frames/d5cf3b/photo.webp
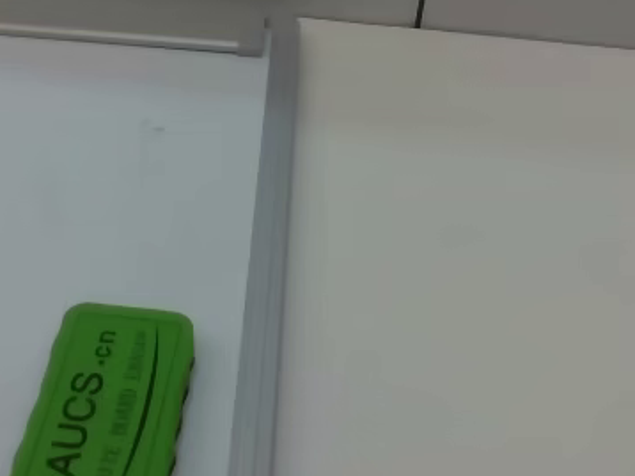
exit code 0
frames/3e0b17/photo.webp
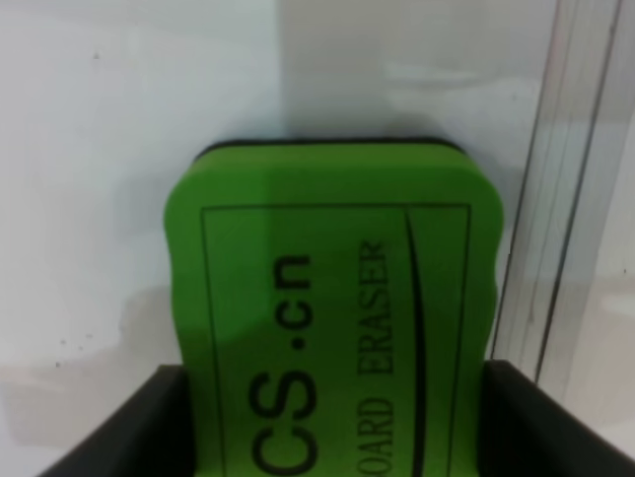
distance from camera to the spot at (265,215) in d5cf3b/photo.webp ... 21.8 in
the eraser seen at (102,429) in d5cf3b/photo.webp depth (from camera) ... 16.6 in
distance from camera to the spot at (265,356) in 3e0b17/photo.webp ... 4.3 in
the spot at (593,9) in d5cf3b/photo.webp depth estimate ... 27.2 in
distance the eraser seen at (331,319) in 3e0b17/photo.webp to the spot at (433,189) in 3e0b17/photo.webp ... 1.1 in
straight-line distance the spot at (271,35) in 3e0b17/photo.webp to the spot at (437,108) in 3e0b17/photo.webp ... 1.3 in
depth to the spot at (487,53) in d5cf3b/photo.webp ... 26.8 in
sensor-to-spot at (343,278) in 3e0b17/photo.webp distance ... 4.1 in
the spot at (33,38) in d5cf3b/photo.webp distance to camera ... 25.3 in
